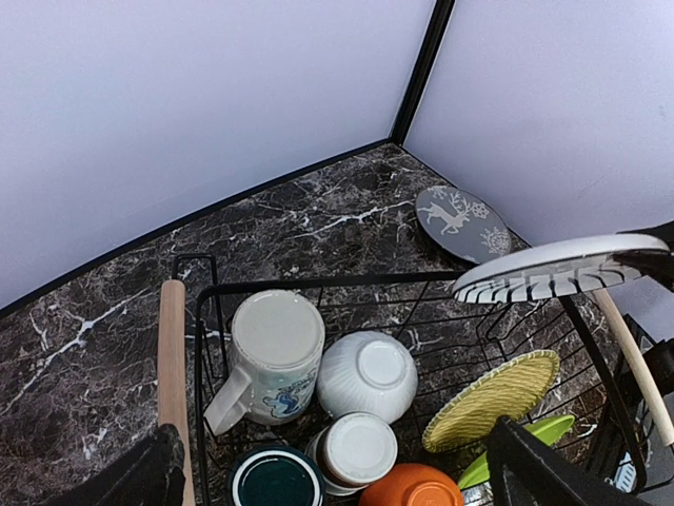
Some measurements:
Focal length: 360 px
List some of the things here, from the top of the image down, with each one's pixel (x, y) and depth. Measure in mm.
gray round coaster: [455, 219]; 678 mm
black wire dish rack: [452, 344]; 496 mm
white mug: [276, 349]; 267 mm
white bowl: [363, 371]; 348 mm
yellow plate: [515, 387]; 354 mm
green plate: [549, 430]; 294 mm
white cup: [357, 450]; 275 mm
dark green cup: [269, 475]; 248 mm
orange cup: [405, 484]; 291 mm

